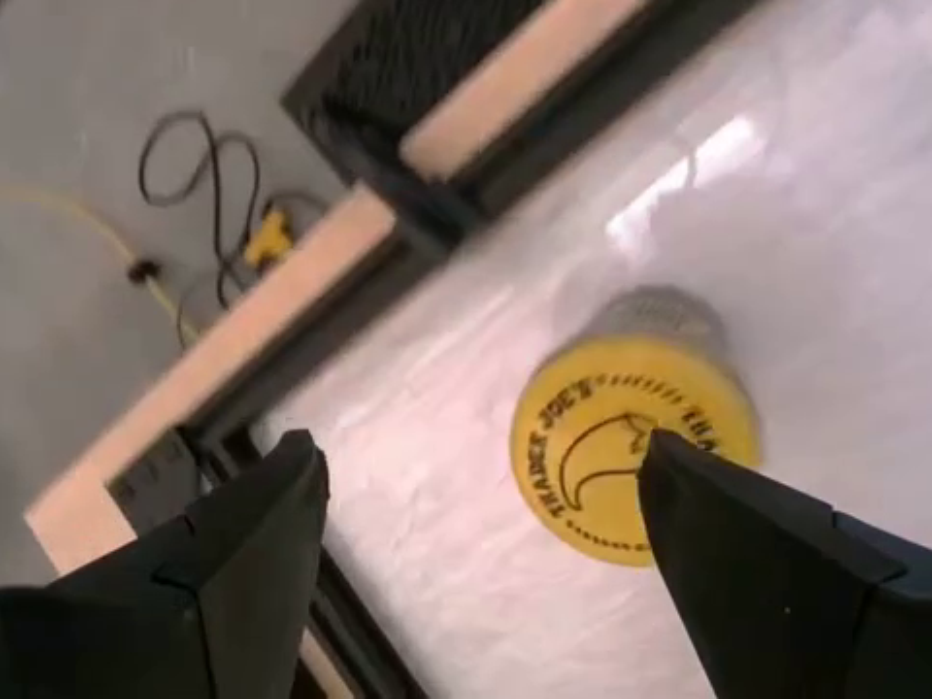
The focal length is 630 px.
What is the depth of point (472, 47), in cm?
22.6
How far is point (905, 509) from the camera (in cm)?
19.5
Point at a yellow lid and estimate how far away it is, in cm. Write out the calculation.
Location: (622, 387)
Endpoints: (539, 517), (708, 363)
Size in the image = sqrt((708 - 539)^2 + (517 - 363)^2) = 229 px
Actual size ≈ 4.6 cm
Depth = focal length * actual size / size in the image = 630 * 4.6 / 229 = 12.7 cm
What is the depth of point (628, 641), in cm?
23.3
